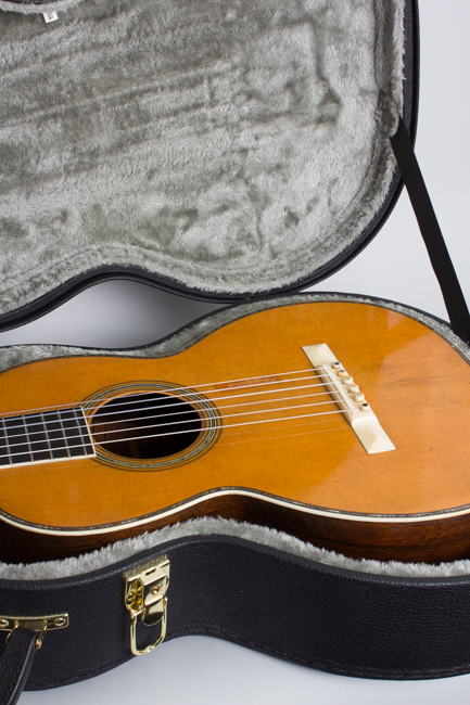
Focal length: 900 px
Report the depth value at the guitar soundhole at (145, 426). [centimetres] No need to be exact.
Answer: 81
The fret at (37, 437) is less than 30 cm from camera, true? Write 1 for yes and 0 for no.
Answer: 0
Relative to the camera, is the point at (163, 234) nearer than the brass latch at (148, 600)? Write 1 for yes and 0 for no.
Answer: 0
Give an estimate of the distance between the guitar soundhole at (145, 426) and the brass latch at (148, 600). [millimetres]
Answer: 158
